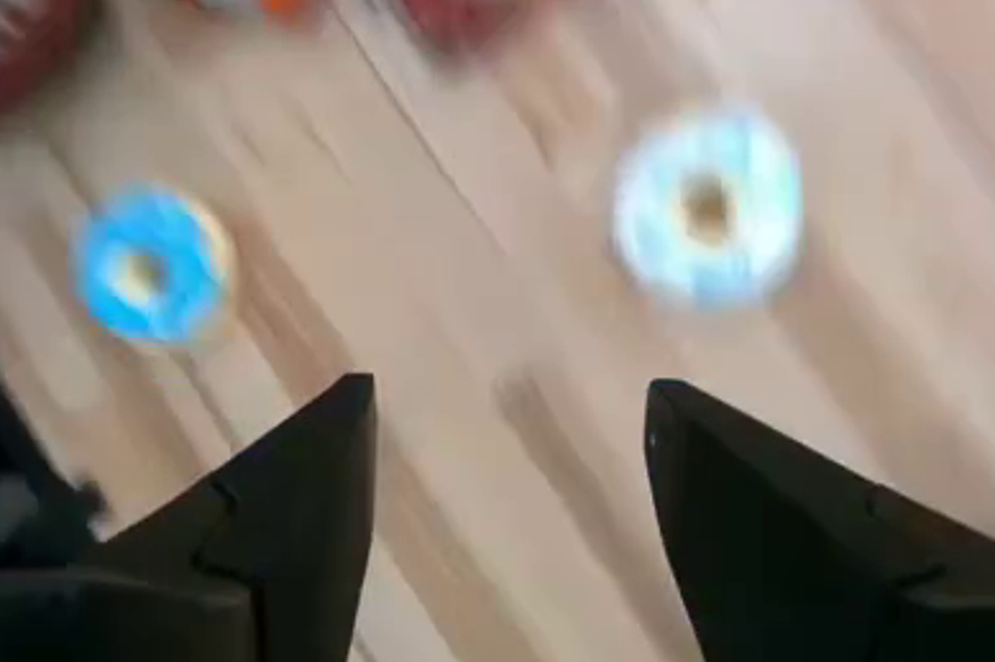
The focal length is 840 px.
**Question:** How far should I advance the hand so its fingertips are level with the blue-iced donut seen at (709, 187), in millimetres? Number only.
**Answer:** 255

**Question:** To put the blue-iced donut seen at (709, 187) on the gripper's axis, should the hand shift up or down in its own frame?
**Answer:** down

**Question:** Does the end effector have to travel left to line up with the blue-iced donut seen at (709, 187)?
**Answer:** No

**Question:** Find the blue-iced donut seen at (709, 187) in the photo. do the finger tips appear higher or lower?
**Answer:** Lower

